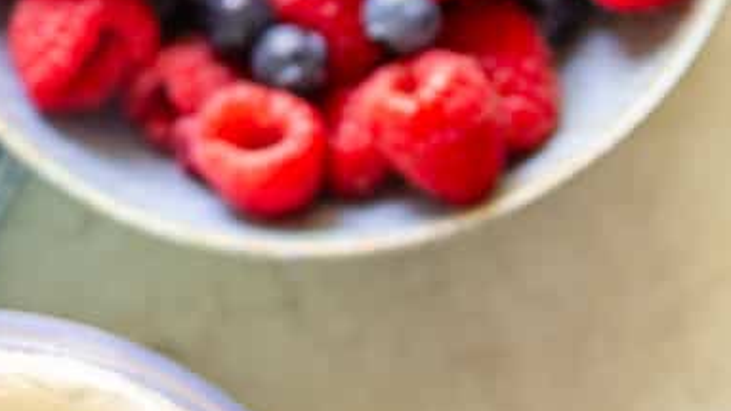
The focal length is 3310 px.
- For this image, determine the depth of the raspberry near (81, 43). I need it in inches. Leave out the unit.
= 21.8
